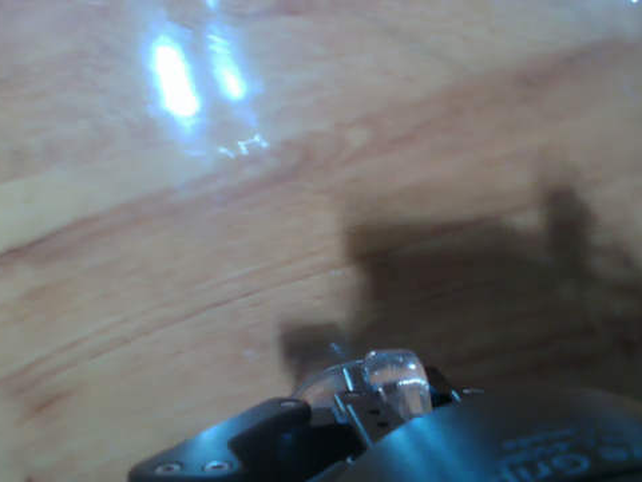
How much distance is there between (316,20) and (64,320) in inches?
9.13

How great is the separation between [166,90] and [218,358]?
164 mm

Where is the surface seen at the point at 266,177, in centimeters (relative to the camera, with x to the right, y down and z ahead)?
(-3.2, -3.8, 35.8)

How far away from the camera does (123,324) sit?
1.194ft

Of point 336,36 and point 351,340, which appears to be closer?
point 336,36

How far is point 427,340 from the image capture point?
381 mm

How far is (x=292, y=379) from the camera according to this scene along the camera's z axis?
378 mm

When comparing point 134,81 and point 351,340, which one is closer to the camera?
point 134,81

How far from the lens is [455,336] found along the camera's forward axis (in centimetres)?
38.2

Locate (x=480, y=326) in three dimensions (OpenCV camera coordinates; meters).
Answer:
(0.099, 0.053, 0.383)

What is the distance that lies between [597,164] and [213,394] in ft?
0.894

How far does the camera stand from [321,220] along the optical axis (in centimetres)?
36.5

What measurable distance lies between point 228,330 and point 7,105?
183 mm

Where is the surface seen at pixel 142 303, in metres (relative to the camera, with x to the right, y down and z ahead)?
(-0.109, 0.038, 0.363)

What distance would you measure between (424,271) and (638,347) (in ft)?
0.476

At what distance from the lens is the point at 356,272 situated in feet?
1.219

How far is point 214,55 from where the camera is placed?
0.345 m

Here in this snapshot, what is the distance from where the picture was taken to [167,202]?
355 millimetres

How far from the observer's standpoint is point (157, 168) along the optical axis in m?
0.352

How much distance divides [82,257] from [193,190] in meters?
0.078

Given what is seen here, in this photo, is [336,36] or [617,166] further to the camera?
[617,166]
